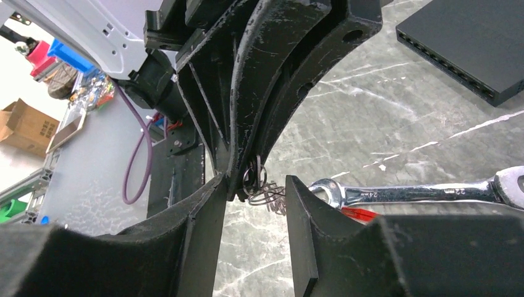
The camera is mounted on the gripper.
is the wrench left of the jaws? No
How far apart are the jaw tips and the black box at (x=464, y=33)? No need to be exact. 32 cm
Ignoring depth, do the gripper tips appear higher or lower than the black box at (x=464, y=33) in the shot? Lower
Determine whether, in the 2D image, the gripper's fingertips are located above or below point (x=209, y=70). Below
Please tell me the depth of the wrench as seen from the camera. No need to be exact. 24 cm
